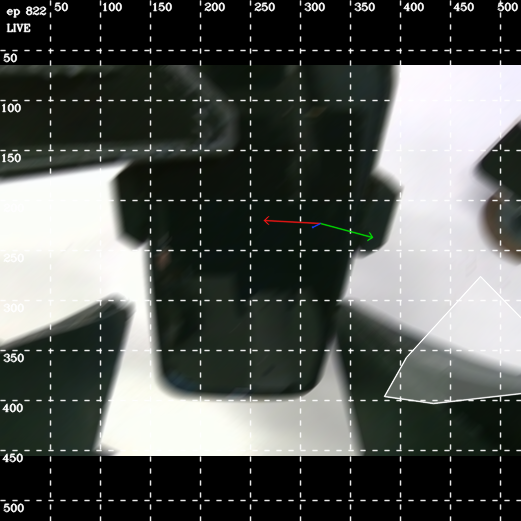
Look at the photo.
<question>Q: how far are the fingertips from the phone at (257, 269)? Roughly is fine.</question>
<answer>Approx. 0.03 metres.</answer>
